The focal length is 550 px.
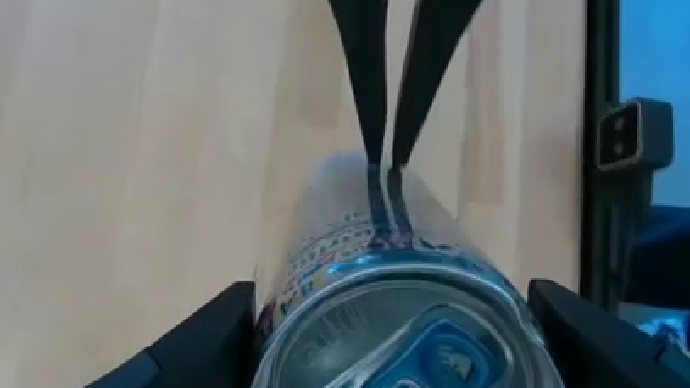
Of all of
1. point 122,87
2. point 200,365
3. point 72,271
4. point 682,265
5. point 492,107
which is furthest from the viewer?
point 682,265

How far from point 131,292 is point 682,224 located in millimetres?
1039

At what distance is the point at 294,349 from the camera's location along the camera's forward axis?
3.24 inches

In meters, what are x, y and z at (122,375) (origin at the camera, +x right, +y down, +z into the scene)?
(-0.028, 0.022, 0.066)

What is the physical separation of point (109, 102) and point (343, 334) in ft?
1.164

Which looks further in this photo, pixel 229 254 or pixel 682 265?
pixel 682 265

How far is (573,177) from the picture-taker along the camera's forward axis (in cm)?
42.1

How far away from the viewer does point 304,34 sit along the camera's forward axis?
0.414 m

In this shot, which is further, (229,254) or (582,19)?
(582,19)

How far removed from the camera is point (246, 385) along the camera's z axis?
90 millimetres

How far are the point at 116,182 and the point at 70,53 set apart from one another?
0.335 ft

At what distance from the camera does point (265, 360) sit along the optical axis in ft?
0.268

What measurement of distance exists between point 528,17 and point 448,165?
5.57 inches

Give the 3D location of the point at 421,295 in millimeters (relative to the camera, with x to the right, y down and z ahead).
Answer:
(11, 15, 83)

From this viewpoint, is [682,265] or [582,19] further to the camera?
[682,265]

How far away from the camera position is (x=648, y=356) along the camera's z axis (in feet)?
0.241

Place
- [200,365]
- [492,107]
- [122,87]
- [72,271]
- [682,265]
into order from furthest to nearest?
[682,265] > [492,107] > [122,87] > [72,271] > [200,365]

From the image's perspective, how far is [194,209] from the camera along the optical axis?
1.233ft

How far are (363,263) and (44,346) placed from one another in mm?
340

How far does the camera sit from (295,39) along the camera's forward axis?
0.413 meters

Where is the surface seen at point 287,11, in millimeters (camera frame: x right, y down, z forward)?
(-44, -138, 417)

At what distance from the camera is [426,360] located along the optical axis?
0.269ft

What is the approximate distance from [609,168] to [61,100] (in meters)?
0.391
